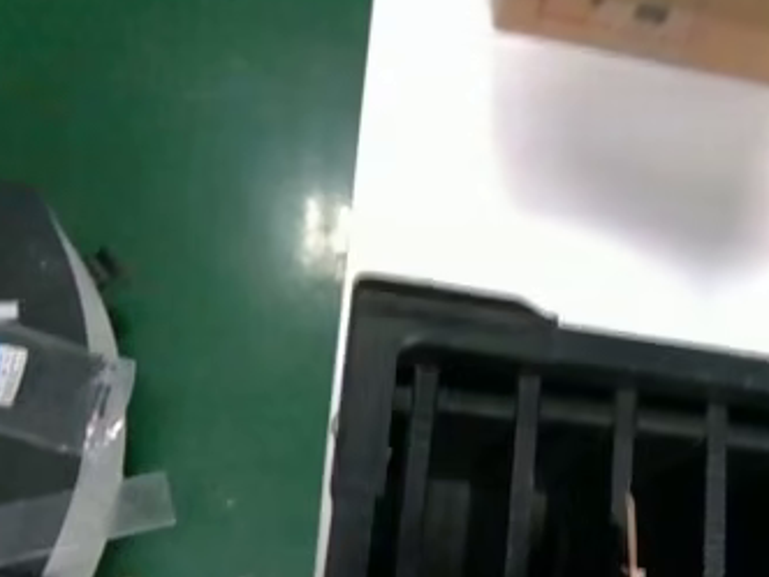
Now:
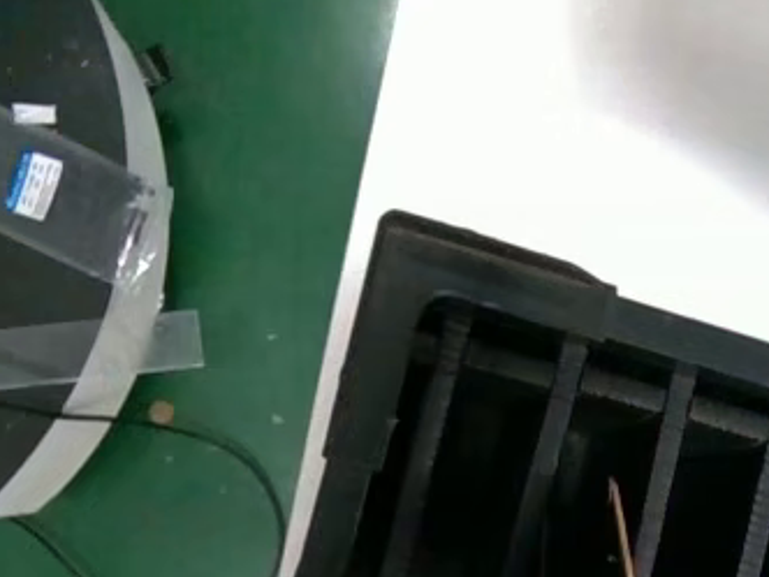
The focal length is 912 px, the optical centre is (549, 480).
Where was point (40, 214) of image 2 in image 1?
[8, 399]
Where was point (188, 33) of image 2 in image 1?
[128, 237]
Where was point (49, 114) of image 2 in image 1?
[13, 309]
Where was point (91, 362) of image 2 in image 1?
[65, 531]
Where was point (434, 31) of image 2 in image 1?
[383, 164]
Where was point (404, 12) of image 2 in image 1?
[357, 152]
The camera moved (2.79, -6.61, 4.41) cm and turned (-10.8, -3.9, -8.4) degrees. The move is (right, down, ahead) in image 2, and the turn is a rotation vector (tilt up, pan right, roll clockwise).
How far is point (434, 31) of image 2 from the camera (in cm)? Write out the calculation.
Same point in image 1: (383, 164)
Lens distortion: small
With the camera's turn undone = (383, 164) rotated by (10.8, 3.9, 8.4) degrees = (499, -59)
Parallax in y = -59 − 31 = -90 px
Pixels from centre = -59 − 480 = -539 px
Depth = (focal length × move down − pixels from centre × move ahead) ÷ parallax = (912 × (-6.61) − (-539) × 4.41) ÷ (-90) = (-6028.32 − (-2376.99)) ÷ (-90) = -3651.33 ÷ (-90) = 40.6 cm
